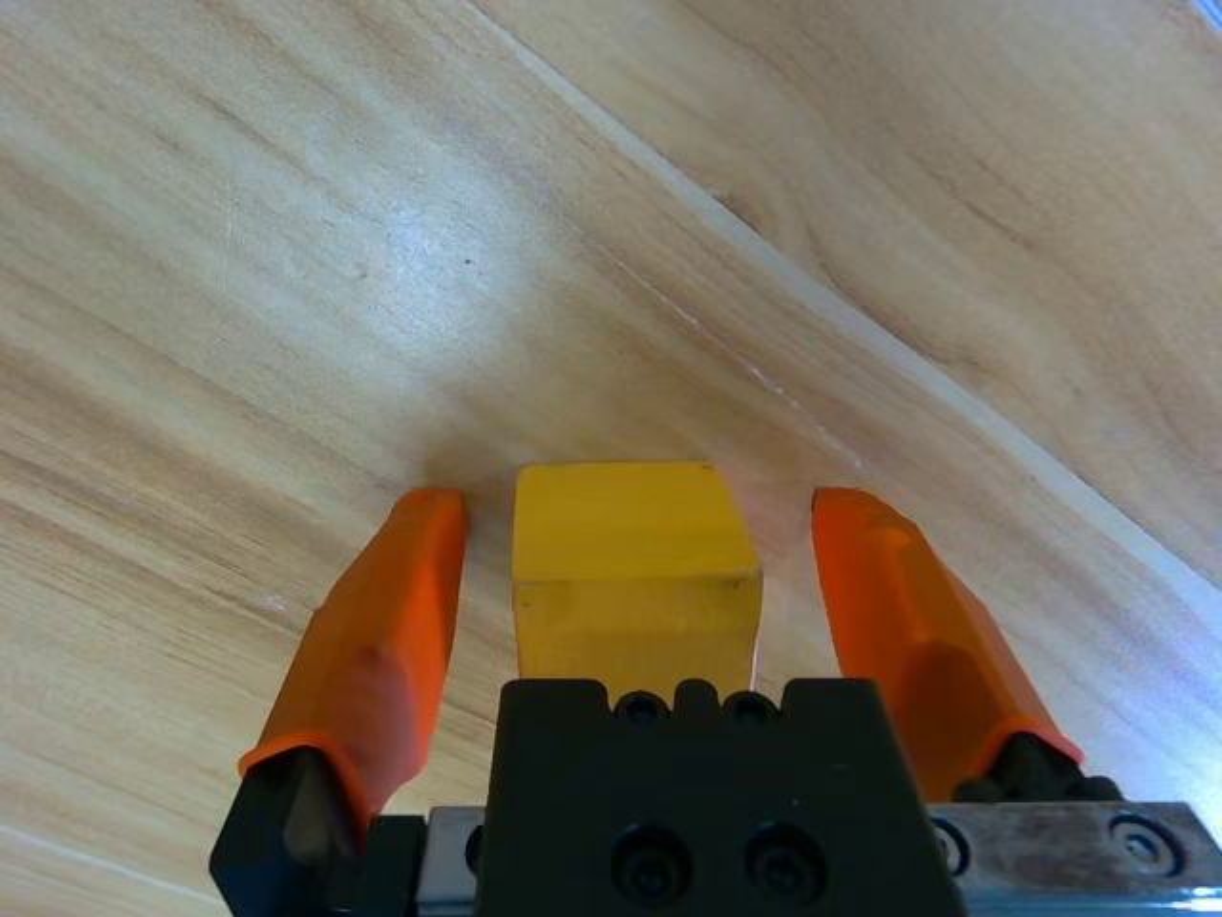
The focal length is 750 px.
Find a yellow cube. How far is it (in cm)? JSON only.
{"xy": [638, 587], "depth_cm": 11.3}
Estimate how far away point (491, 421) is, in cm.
14.1
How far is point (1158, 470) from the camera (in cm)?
15.2
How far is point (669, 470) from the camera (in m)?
0.14
